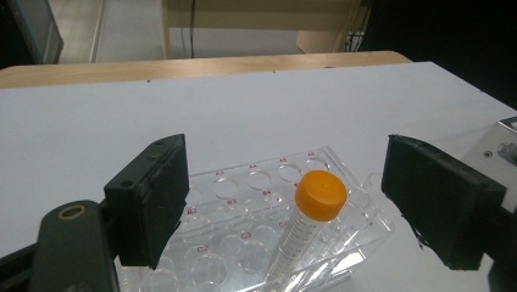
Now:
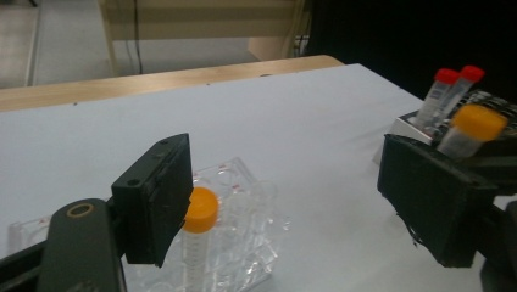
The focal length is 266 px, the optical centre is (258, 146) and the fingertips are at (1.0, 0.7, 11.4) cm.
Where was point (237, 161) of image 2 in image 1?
[326, 150]
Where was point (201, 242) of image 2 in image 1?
[314, 231]
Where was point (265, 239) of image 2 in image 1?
[365, 237]
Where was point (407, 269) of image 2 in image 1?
out of view
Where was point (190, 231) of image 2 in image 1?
[311, 218]
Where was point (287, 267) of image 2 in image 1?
[370, 271]
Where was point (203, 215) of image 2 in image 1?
[332, 202]
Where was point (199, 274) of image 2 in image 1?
[294, 265]
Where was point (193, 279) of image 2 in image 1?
[286, 269]
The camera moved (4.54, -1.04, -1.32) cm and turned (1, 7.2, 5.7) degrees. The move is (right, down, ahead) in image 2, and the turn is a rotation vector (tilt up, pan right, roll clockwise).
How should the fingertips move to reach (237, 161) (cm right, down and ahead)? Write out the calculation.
Match in image 1: (326, 150)
Lens distortion: small
Corrected for the turn = (326, 150) rotated by (-1, -7.2, -5.7) degrees = (292, 150)
Parallax in x = 292 - 237 = 55 px
Pixels from centre = 292 - 258 = 34 px
Depth = (focal length * move right - pixels from centre * move ahead) / parallax = (266 * 4.54 - 34 * (-1.32)) / 55 = (1207.64 - (-44.88)) / 55 = 1252.52 / 55 = 22.8 cm
Right of the camera = (x - centre x) * depth / focal length = (237 - 258) * 22.8 / 266 = -1.8 cm
Down from the camera = (y - centre y) * depth / focal length = (161 - 146) * 22.8 / 266 = 1.3 cm
Offset = (right, down, depth) - fingertips = (-1.8, 1.3, 22.8) - (1.0, 0.7, 11.4) = (-2.8, 0.6, 11.4) cm
Would the fingertips close on that exact spot? no
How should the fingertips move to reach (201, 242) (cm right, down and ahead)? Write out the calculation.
Match in image 1: (314, 231)
Lens distortion: small
Corrected for the turn = (314, 231) rotated by (-1, -7.2, -5.7) degrees = (288, 230)
Parallax in x = 288 - 201 = 87 px
Pixels from centre = 288 - 258 = 30 px
Depth = (focal length * move right - pixels from centre * move ahead) / parallax = (266 * 4.54 - 30 * (-1.32)) / 87 = (1207.64 - (-39.6)) / 87 = 1247.24 / 87 = 14.3 cm
Right of the camera = (x - centre x) * depth / focal length = (201 - 258) * 14.3 / 266 = -3.1 cm
Down from the camera = (y - centre y) * depth / focal length = (242 - 146) * 14.3 / 266 = 5.2 cm
Offset = (right, down, depth) - fingertips = (-3.1, 5.2, 14.3) - (1.0, 0.7, 11.4) = (-4.1, 4.5, 2.9) cm
Would the fingertips close on that exact spot? no
